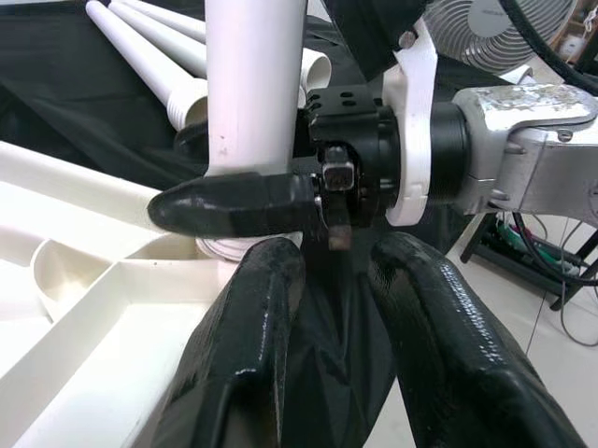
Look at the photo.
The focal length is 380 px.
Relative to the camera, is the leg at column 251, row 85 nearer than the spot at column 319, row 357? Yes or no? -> Yes
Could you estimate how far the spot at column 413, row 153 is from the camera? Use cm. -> 13.3 centimetres
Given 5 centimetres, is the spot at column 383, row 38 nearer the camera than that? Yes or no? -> No
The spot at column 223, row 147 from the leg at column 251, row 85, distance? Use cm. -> 2.4 centimetres
